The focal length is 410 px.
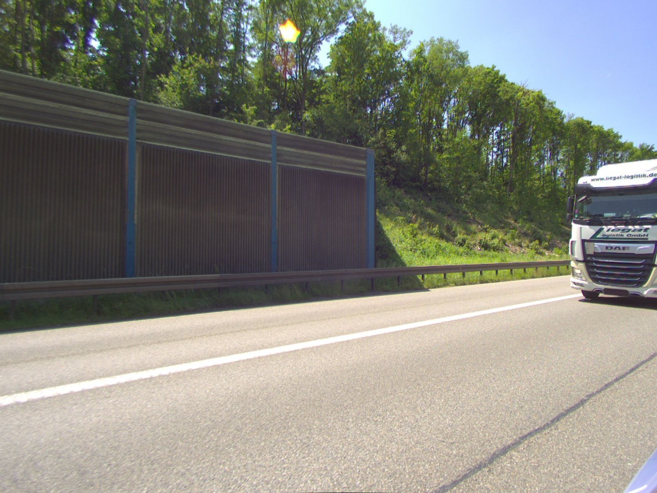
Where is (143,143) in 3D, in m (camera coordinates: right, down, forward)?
(-4.61, -2.48, 10.43)

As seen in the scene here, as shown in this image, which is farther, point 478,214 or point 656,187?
point 478,214

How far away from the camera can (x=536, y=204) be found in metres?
71.0

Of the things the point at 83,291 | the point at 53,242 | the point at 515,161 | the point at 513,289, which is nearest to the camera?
the point at 83,291

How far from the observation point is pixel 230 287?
11104mm

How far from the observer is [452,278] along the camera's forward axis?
1624 cm

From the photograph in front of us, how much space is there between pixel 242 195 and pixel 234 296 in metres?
3.17

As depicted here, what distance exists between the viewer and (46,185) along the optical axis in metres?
9.15

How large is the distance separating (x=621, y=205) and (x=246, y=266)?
11.4 metres

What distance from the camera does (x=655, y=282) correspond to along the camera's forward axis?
31.5 feet

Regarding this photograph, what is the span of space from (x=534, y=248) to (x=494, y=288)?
103 feet

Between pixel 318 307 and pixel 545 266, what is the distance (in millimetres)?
17517

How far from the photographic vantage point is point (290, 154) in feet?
42.7

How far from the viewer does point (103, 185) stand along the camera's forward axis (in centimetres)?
980

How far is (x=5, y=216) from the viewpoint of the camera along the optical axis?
8714mm

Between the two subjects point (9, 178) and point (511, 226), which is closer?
point (9, 178)

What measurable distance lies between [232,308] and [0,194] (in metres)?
5.17

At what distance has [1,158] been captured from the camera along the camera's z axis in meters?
8.68

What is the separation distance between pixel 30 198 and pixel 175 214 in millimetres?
2997

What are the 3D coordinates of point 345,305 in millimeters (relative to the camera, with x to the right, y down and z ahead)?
(443, 1382, 10015)

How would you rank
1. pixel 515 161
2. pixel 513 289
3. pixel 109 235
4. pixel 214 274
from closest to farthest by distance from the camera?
1. pixel 109 235
2. pixel 214 274
3. pixel 513 289
4. pixel 515 161

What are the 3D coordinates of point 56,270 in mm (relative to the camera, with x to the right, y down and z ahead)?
(-5943, 518, 9246)

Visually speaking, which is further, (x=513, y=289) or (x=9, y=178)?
(x=513, y=289)
